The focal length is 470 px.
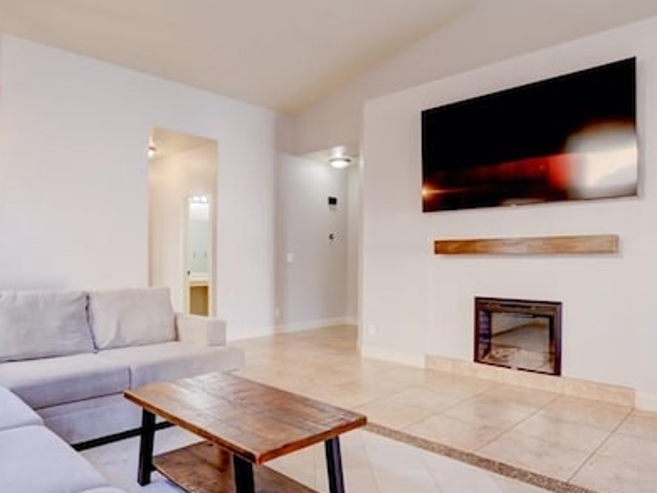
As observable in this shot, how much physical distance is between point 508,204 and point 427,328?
1.43m

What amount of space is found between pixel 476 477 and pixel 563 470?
0.50 m

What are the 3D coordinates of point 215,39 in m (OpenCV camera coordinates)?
(-1.17, -2.11, 4.82)

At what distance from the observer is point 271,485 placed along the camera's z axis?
2.04 meters

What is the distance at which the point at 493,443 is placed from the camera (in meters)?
2.80

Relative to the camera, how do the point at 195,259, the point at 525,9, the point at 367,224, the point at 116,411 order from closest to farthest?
the point at 116,411 < the point at 525,9 < the point at 367,224 < the point at 195,259

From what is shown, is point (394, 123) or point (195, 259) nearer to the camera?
point (394, 123)

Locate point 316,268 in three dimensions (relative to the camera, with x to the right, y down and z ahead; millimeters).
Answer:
(-201, 354, 7247)

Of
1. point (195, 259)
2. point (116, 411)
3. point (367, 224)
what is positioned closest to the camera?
point (116, 411)

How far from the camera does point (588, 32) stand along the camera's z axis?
4172mm

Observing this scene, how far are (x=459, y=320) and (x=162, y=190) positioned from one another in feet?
16.0

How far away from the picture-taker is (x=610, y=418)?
10.9 feet

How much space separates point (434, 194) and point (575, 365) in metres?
1.96

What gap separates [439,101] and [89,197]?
375 centimetres

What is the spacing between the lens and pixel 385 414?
3281 mm

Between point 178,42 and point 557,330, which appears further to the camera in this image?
point 178,42

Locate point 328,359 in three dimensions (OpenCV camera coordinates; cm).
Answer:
(-1, 123, 502)

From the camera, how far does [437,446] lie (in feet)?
8.93

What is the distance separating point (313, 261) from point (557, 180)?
3.95 meters

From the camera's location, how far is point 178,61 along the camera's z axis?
5121 millimetres

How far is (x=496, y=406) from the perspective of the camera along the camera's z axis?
352 centimetres

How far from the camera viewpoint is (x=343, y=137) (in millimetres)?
6143
